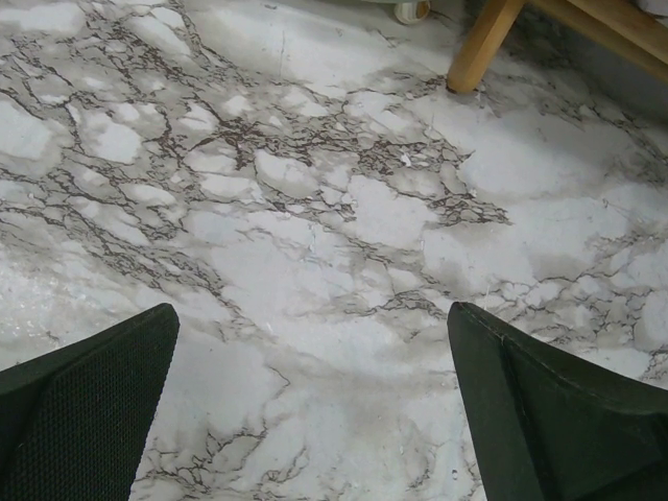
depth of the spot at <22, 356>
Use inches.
7.9 in
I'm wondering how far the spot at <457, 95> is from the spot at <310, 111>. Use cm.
11.6 cm
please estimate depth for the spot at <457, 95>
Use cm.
32.5 cm
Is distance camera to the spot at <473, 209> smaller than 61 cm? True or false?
true
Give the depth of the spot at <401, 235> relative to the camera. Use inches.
11.3 in
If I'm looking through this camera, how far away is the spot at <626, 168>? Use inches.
15.0 in
